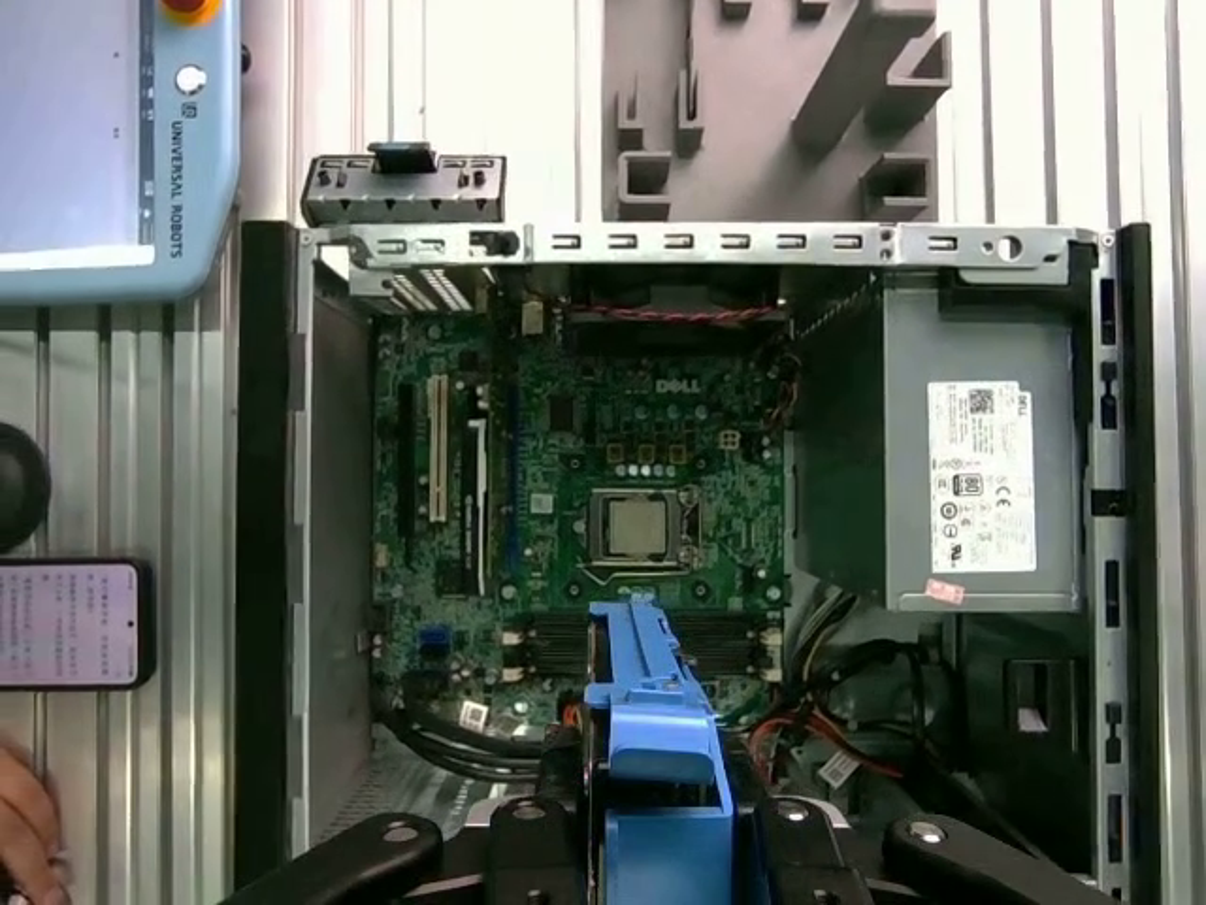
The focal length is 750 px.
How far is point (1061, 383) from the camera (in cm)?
30.2
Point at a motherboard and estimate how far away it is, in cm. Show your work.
Pixel: (558, 476)
Opposite edges: (376, 513), (783, 517)
Size in the image = √((783 - 376)² + (517 - 513)²) = 407 px
Real size ≈ 24.1 cm
Depth = focal length · real size / size in the image = 750 · 24.1 / 407 = 44.4 cm
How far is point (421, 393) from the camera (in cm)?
44.3
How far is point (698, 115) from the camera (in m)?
0.434
